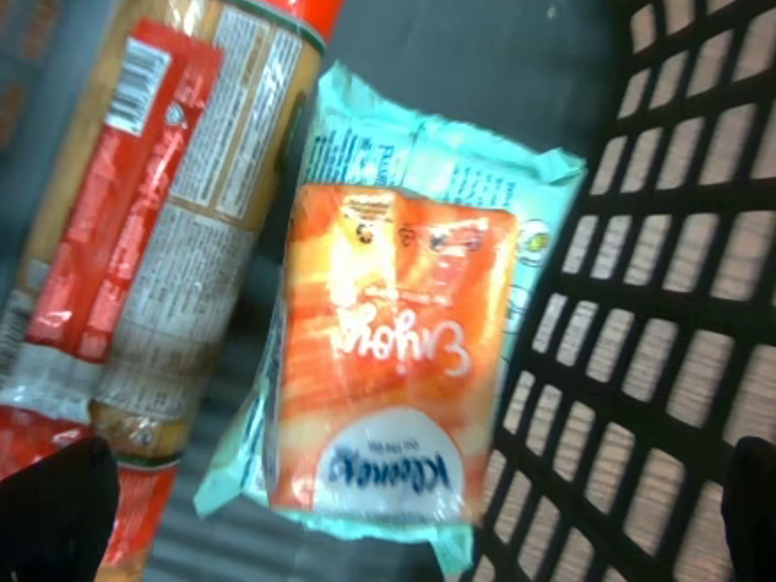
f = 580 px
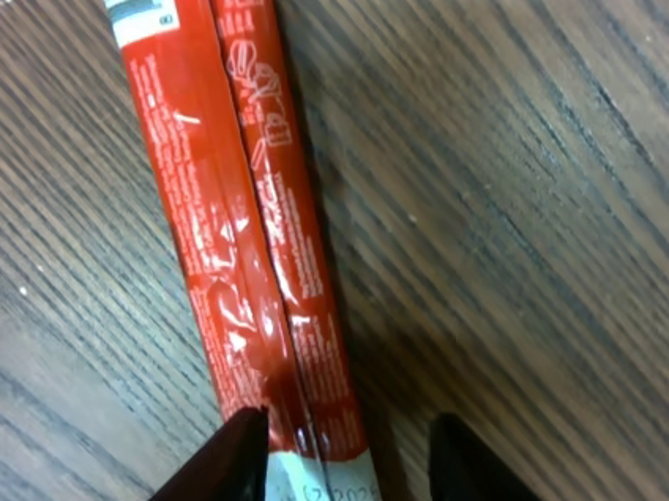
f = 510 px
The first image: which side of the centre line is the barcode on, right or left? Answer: left
